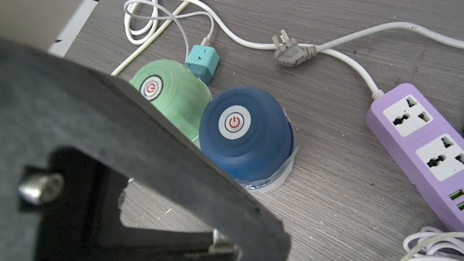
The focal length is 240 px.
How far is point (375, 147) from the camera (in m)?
0.270
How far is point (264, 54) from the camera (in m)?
0.350
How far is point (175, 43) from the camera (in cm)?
40.9
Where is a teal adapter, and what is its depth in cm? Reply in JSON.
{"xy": [202, 61], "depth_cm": 34.3}
